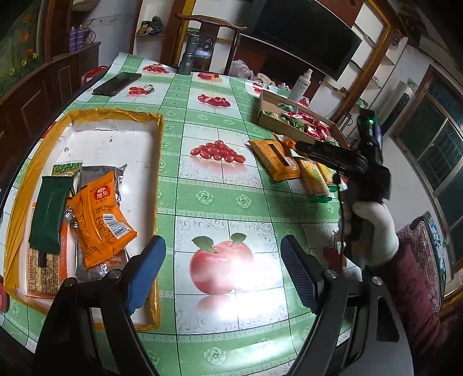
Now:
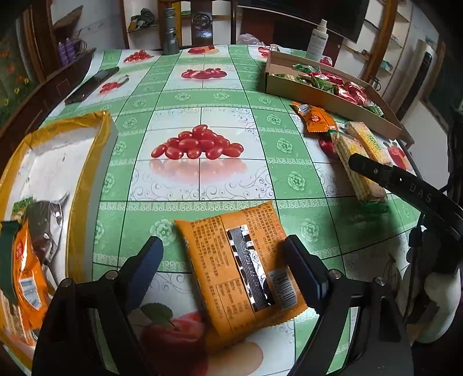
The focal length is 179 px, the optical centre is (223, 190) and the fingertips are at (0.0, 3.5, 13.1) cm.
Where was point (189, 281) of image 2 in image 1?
[222, 223]
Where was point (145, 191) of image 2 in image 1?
[190, 173]
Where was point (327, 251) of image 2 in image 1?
[291, 219]
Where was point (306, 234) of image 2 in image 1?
[280, 209]
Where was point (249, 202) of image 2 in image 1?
[250, 188]
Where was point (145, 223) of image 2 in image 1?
[192, 191]
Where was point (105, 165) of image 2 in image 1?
[159, 153]
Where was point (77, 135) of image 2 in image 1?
[125, 125]
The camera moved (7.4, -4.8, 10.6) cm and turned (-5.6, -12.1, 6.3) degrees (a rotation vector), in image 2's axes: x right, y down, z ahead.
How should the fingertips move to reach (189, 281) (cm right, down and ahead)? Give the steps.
Same point in image 1: (222, 223)
Lens distortion: too large to triangulate
Depth ~ 11.6 cm
Right of the camera ~ -2.4 cm
Down from the camera ~ 6.6 cm
From the fingertips = (right, down, depth) - fingertips = (-2.4, 6.6, 11.6) - (0.0, 3.5, 13.1) = (-2.4, 3.1, -1.5) cm
Would closing now pinch that exact spot? no
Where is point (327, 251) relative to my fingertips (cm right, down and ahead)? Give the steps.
Same point in image 1: (291, 219)
Lens distortion: too large to triangulate
Depth ~ 13.1 cm
Right of the camera ~ 9.2 cm
Down from the camera ~ 5.4 cm
From the fingertips = (right, down, depth) - fingertips = (9.2, 5.4, 13.1) - (0.0, 3.5, 13.1) = (9.2, 1.9, 0.0) cm
Would closing now pinch that exact spot? no
